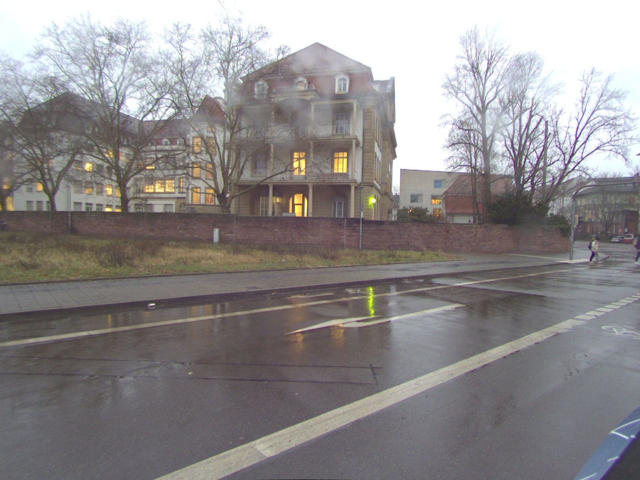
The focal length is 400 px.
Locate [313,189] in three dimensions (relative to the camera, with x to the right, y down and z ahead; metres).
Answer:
(-0.74, -5.44, 44.14)

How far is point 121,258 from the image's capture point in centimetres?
1221

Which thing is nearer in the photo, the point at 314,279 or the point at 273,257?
the point at 314,279

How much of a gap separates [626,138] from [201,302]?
120ft

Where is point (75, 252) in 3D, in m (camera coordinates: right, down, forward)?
(-9.11, 0.44, 14.46)

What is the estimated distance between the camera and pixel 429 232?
31.0m

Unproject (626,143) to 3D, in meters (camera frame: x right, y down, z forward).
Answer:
(24.04, -7.26, 31.99)

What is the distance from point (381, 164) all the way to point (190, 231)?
28.1 meters

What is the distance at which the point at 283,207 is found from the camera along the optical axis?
148 ft

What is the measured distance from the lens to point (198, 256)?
14933 millimetres

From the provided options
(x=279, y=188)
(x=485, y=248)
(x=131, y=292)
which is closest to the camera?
(x=131, y=292)

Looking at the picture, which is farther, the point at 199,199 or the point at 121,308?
the point at 199,199

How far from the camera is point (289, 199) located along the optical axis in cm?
4509

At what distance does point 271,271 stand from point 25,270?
6892 mm

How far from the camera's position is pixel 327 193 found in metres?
43.8

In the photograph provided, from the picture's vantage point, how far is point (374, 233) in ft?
101

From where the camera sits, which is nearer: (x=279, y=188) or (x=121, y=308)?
(x=121, y=308)

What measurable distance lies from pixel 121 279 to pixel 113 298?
8.20 feet

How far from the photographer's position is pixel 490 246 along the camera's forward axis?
3249cm

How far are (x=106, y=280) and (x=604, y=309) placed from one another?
37.9 ft

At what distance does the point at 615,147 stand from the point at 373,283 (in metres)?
30.5

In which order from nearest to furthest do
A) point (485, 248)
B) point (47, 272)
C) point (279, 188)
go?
point (47, 272)
point (485, 248)
point (279, 188)

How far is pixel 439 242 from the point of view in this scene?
3121 cm
